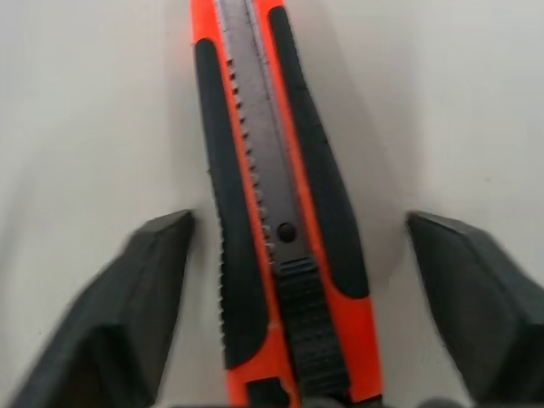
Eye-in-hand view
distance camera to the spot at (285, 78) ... 0.094 m
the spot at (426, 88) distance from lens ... 0.109 m
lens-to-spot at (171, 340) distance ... 0.083 m
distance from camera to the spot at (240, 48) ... 0.097 m
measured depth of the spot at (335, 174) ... 0.089 m
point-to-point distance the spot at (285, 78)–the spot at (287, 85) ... 0.002 m
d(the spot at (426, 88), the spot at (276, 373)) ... 0.091 m
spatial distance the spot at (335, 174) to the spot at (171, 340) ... 0.055 m
